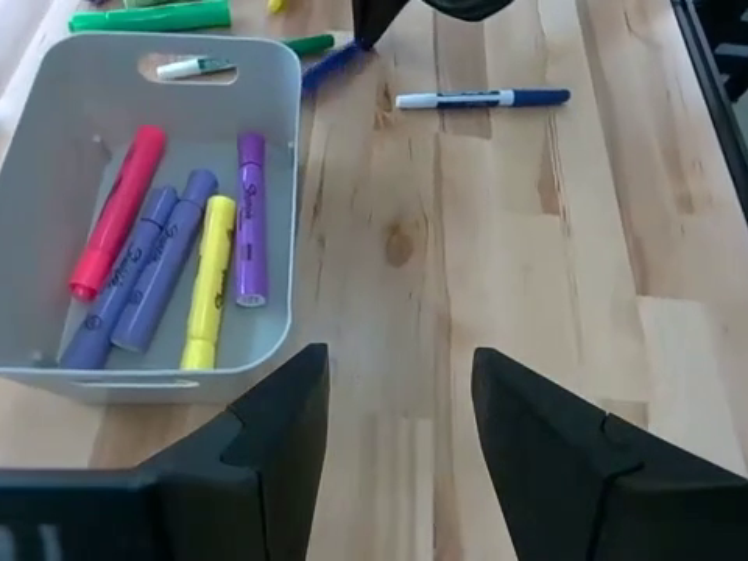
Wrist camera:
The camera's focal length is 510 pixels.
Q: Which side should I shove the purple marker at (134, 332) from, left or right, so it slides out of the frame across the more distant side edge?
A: left
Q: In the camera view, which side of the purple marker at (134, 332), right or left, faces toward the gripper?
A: right
